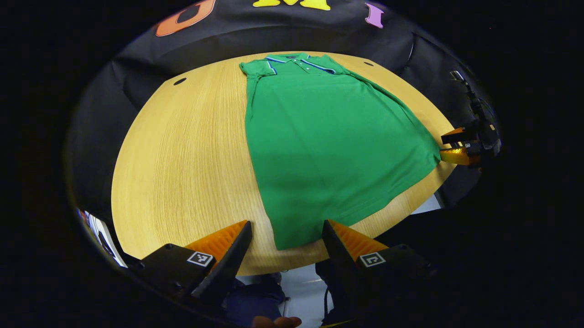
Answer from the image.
Along the viewing direction, how far away is the table seen at 182,159? I need it in metres. 0.183 m.
Find the distance between pixel 308,174 and the shirt seen at 328,146. I need it in metres. 0.058 m.
Depth estimate for the shirt seen at 328,146, please. I need it in metres. 0.200 m.
Is pixel 308,174 more distant from the camera than 0.1 m? Answer yes or no. Yes.
